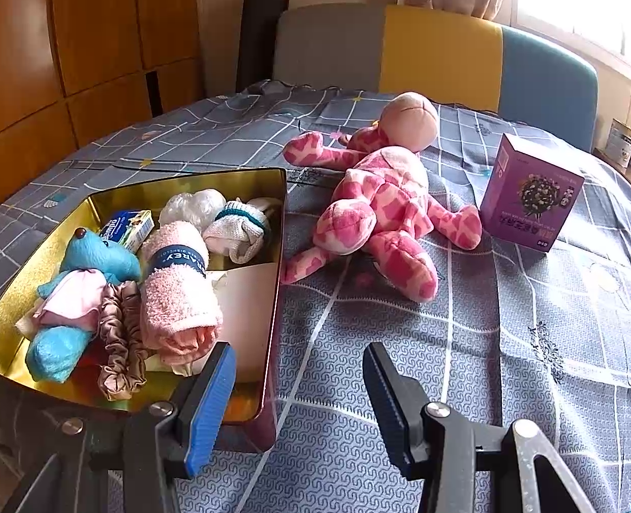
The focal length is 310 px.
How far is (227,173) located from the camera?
337mm

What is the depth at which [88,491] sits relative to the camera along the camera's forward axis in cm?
4.1

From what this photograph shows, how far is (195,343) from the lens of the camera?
160 mm

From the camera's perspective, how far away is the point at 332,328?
23.7cm

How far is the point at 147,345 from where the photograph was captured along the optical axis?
0.539ft

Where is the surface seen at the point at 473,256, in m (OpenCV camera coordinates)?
(0.171, -0.001, 0.308)

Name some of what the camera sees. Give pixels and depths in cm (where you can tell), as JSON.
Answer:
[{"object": "pink spotted plush", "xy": [386, 205], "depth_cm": 26.0}, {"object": "gold tin", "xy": [277, 266]}, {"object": "blue plush toy", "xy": [97, 260], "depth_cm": 21.2}, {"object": "rolled pink towel", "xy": [178, 296], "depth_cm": 16.8}, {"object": "purple box", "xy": [529, 194], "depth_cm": 29.1}, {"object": "satin scrunchie", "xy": [119, 342], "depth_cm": 17.0}]

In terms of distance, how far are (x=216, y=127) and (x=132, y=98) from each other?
23.55 inches

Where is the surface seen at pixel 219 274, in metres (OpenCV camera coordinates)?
(-0.073, 0.013, 0.230)

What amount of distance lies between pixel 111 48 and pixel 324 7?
762 millimetres

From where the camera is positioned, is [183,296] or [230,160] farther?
[230,160]

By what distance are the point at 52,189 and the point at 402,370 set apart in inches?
28.68

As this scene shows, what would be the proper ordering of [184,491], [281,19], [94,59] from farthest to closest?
[281,19] > [94,59] > [184,491]

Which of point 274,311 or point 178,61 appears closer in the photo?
point 274,311

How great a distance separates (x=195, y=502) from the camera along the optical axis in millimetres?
134

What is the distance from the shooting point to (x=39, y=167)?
2.105 feet

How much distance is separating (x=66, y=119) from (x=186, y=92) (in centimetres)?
62.4

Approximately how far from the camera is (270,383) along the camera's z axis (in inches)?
6.22
